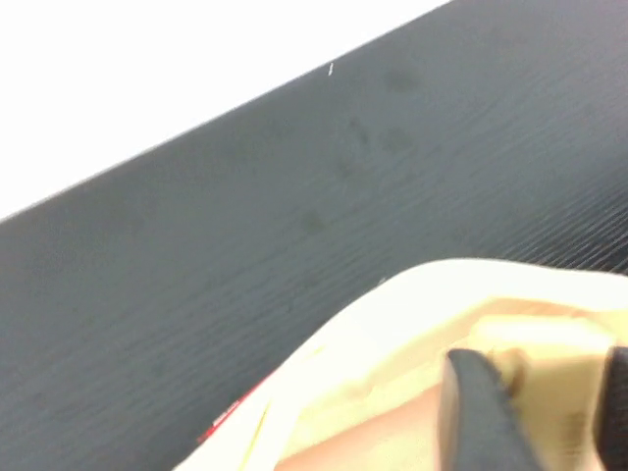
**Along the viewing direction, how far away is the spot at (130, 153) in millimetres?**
344 millimeters

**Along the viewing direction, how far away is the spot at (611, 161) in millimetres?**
349 millimeters

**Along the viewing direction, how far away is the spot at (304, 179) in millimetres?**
338 millimeters

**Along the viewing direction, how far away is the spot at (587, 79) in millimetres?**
379 millimeters

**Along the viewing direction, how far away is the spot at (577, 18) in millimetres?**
406 millimeters

